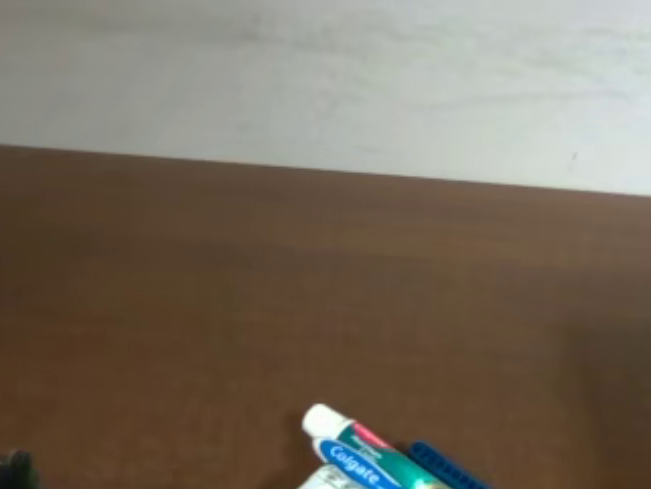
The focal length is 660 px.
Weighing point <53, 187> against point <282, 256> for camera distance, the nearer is point <282, 256>.
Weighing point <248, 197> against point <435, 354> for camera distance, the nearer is point <435, 354>.
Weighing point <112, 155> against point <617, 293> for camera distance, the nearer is point <617, 293>.
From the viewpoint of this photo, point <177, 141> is 641 mm away.
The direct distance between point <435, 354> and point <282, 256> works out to 150 mm.
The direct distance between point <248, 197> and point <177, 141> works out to 112 mm.
